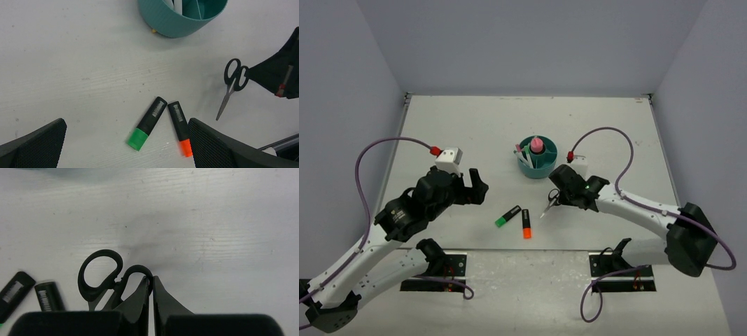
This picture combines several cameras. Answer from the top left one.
How far should the hand move laterally to line up with the orange highlighter seen at (179,134)?
9.1 centimetres to the right
How much do the fingers need to go left or right to get in line with the green highlighter seen at (147,125)?
2.9 centimetres to the right
How far ahead of the fingertips, in the direction they point, is the green highlighter seen at (147,125)?
12.3 centimetres
Along the approach axis only, how far from the fingertips to the orange highlighter seen at (179,134)?
12.1 centimetres
